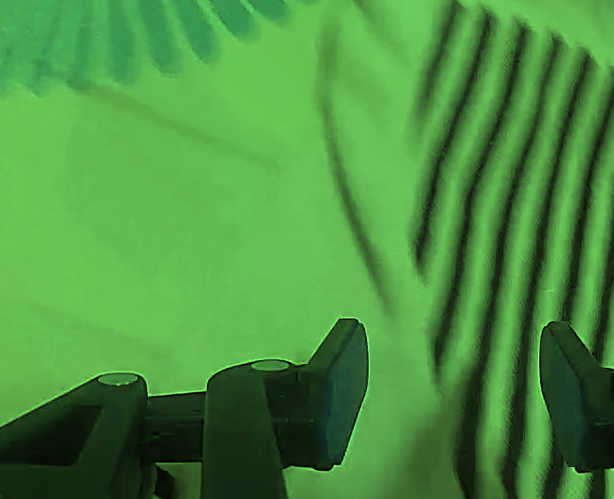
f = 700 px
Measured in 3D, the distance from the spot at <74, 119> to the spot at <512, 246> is 6.3 inches.
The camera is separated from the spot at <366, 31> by 10.4 inches.
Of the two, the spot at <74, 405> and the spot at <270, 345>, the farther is the spot at <270, 345>.
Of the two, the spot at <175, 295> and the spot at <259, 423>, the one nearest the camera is the spot at <259, 423>.
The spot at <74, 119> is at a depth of 9.0 inches.
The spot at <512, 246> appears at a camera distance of 9.5 inches.
